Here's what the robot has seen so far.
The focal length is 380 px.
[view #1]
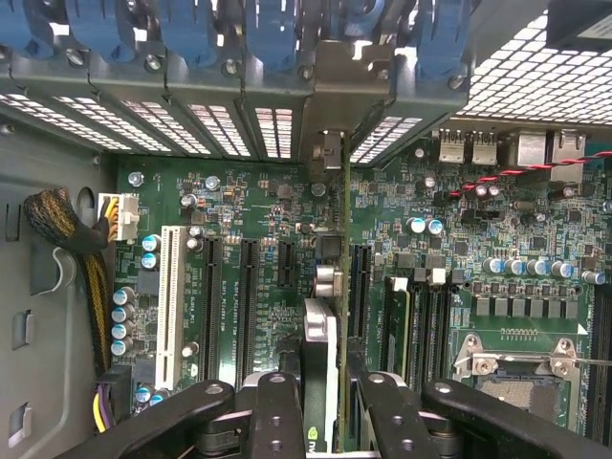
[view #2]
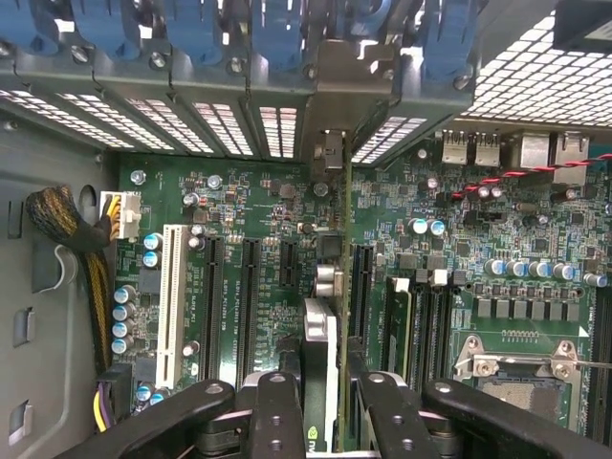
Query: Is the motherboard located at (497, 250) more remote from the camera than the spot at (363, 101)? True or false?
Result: true
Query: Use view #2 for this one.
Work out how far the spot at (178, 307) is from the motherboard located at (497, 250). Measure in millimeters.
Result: 181 mm
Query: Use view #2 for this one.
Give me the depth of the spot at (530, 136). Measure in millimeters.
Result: 186 mm
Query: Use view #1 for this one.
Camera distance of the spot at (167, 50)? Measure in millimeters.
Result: 97 mm
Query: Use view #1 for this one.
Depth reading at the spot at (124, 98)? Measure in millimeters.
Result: 109 mm
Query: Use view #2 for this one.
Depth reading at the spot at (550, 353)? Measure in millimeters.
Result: 217 mm
